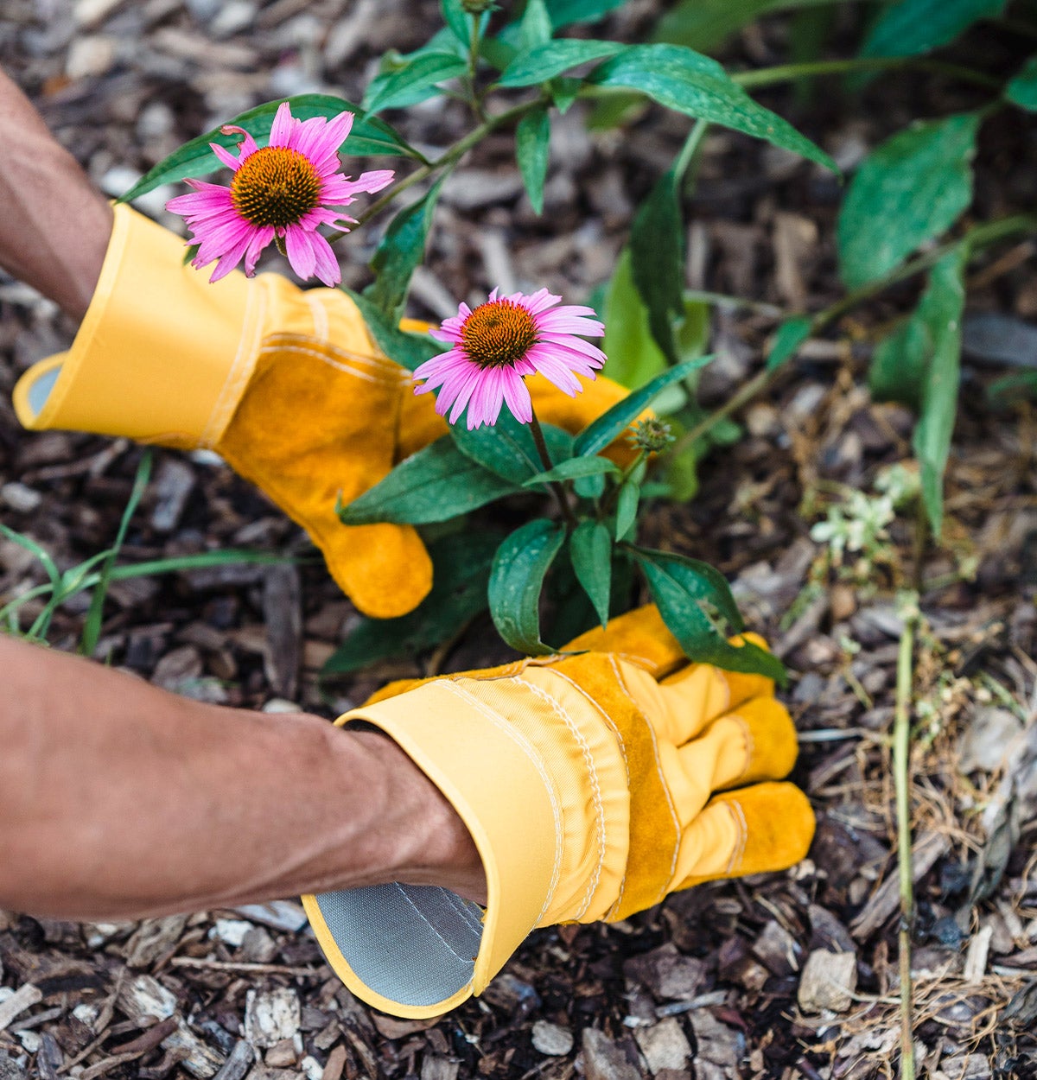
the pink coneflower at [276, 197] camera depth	23.1 inches.
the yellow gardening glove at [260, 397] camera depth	27.7 inches.
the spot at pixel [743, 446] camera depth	34.3 inches.
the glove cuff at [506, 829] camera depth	23.4 inches.
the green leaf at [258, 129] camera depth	25.2 inches.
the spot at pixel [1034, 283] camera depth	36.1 inches.
